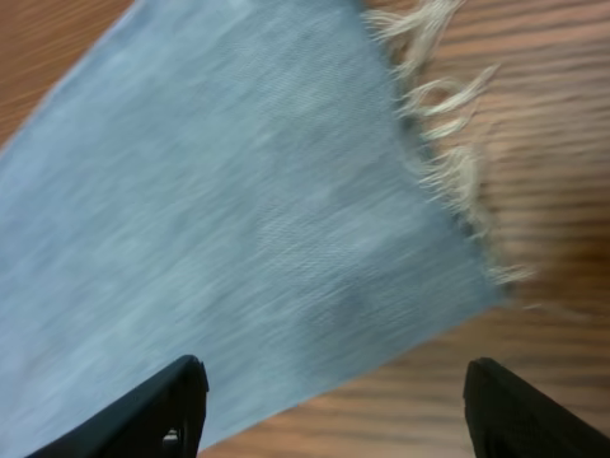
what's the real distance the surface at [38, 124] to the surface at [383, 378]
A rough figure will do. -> 24 centimeters.
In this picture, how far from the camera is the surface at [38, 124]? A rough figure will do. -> 25 centimeters.
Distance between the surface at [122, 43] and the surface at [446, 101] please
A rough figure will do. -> 16 centimeters.
